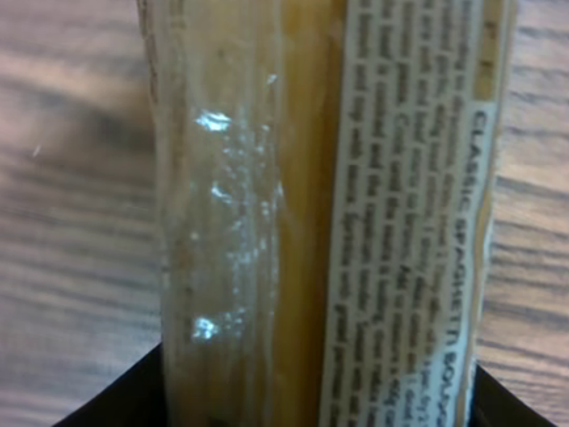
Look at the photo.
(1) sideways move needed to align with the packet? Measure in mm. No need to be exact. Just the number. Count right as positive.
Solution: 3
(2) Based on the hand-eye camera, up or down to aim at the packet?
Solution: up
